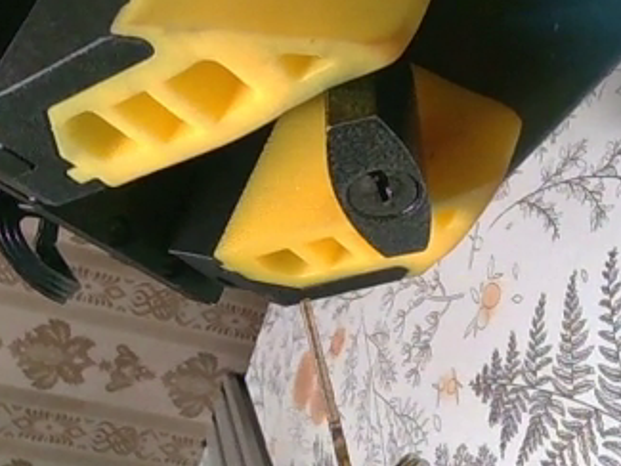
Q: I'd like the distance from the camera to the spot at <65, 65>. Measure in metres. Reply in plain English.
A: The spot at <65, 65> appears at a camera distance of 0.109m.
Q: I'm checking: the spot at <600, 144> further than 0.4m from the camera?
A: no
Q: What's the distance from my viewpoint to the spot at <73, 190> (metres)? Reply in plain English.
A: Seen from the camera, the spot at <73, 190> lies at a depth of 0.137m.
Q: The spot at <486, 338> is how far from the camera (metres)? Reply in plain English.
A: The spot at <486, 338> is at a depth of 0.300m.
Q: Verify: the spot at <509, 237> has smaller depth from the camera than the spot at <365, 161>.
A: no
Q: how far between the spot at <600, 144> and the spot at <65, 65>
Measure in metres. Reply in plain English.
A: As the crow flies, the spot at <600, 144> to the spot at <65, 65> is 0.206m.
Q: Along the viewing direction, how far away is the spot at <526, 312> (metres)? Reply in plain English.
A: The distance from the camera to the spot at <526, 312> is 0.278m.
